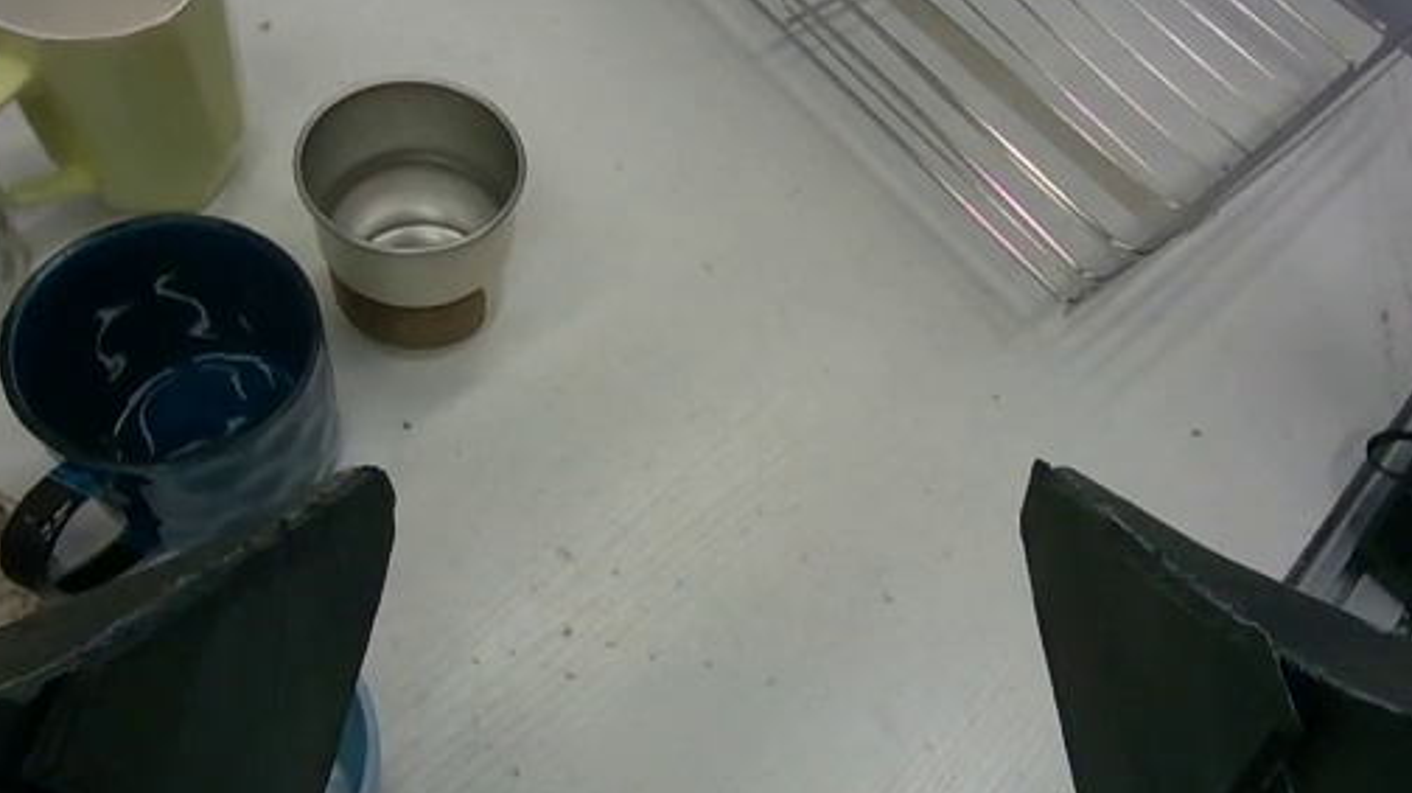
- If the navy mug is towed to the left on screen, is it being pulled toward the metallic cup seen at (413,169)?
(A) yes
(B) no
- (B) no
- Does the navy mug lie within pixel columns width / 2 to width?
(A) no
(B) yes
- (A) no
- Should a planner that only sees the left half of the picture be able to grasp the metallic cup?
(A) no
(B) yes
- (B) yes
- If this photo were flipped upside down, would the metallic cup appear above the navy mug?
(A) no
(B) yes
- (A) no
